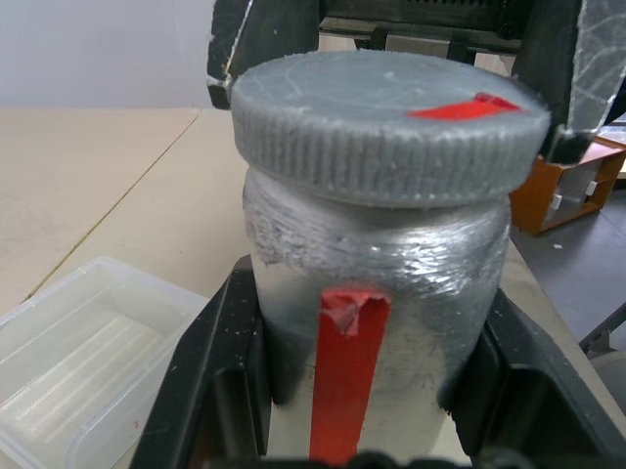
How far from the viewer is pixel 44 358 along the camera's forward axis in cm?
23.0

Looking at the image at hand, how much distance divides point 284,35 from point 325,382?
6.4 cm

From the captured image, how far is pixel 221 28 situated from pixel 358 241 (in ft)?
0.138

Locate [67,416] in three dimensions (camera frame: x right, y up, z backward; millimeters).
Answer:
(-134, -99, -209)

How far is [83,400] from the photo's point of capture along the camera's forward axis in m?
0.217

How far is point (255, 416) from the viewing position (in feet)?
0.213

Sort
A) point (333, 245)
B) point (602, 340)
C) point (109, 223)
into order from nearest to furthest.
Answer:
point (333, 245) → point (109, 223) → point (602, 340)

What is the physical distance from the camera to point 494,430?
66mm

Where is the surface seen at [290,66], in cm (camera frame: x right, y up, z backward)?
(-0.3, 2.7, -6.2)

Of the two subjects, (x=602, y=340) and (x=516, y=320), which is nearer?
(x=516, y=320)

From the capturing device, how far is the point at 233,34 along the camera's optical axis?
63mm

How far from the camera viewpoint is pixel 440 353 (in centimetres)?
6.2

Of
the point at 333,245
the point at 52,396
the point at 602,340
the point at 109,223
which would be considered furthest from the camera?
the point at 602,340

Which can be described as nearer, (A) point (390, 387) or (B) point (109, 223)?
(A) point (390, 387)

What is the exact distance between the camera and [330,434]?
0.226 ft

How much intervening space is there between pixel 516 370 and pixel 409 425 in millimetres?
23

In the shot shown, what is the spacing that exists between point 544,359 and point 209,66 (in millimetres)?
72

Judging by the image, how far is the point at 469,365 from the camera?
0.225 ft

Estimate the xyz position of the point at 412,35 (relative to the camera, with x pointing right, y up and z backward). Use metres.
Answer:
(0.023, 0.047, -0.090)

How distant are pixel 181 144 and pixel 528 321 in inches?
20.57

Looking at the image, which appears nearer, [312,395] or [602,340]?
[312,395]

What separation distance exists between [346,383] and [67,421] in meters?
0.215

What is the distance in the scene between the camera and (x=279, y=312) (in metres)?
0.063
